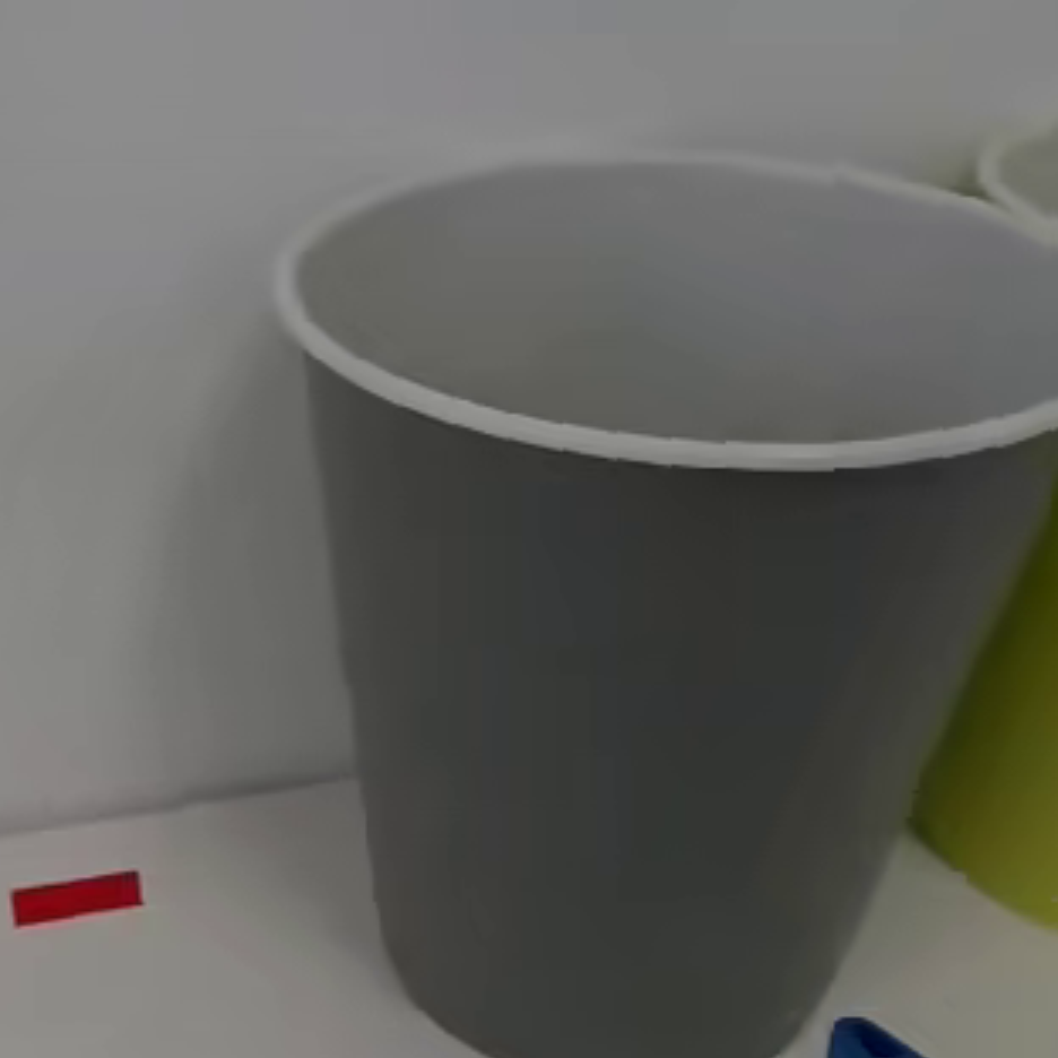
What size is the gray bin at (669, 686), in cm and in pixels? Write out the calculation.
True size ≈ 26.3 cm
Edge pixels: (684, 157), (823, 993)
Size in the image = √((823 - 684)² + (993 - 157)²) = 847 px
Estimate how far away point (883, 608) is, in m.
0.29
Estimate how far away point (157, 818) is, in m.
0.52
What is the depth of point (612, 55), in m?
0.40
